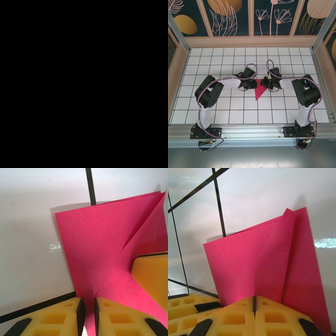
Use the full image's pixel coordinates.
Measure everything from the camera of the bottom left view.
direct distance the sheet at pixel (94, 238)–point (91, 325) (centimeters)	6.1
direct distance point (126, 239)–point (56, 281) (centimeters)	5.8
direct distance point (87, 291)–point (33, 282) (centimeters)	3.5
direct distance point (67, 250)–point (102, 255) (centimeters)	2.5
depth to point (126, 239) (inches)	4.0
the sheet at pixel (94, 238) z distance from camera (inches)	3.6
